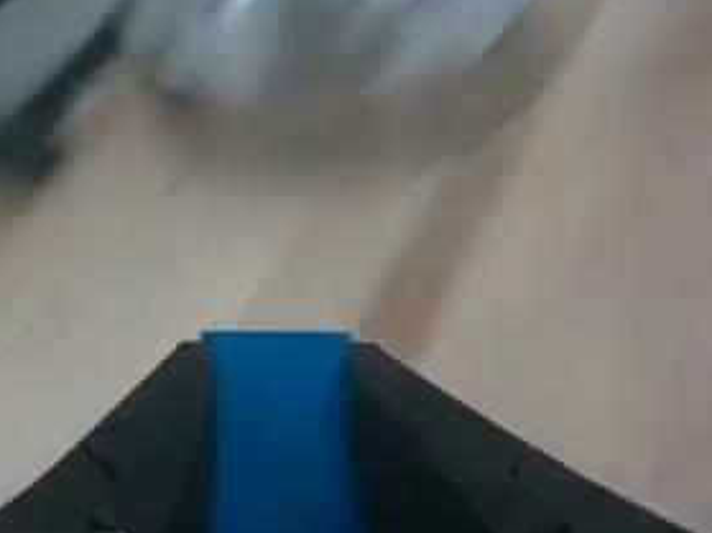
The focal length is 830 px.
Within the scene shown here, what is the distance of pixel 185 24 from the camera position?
0.794 ft

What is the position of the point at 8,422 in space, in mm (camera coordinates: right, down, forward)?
(-81, 37, 185)

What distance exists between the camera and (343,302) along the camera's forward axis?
0.209 m

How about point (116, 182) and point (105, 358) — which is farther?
point (116, 182)

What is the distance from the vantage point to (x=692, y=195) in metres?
0.231

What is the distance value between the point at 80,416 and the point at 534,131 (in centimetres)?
15.2

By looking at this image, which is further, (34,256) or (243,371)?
(34,256)

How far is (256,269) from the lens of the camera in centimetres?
21.8

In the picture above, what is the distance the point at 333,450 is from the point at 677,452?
0.359 ft

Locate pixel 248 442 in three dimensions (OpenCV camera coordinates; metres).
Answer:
(-0.012, 0.020, 0.093)

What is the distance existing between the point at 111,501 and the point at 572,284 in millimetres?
165

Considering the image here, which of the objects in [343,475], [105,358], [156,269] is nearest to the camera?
[343,475]

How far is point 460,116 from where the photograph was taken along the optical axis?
0.245m

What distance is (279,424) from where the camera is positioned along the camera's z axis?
9.4 centimetres

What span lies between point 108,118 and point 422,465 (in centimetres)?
21.9

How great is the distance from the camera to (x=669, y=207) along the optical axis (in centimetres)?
22.9

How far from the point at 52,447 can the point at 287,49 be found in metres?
0.123

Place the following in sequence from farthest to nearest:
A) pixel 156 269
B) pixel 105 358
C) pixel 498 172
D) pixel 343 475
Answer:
pixel 498 172
pixel 156 269
pixel 105 358
pixel 343 475

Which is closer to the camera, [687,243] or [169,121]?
[687,243]

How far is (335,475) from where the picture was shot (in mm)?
92

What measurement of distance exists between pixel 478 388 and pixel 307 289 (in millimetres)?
49

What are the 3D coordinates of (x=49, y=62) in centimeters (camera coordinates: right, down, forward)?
(-11.3, -7.6, 29.0)

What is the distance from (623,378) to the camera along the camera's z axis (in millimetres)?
192
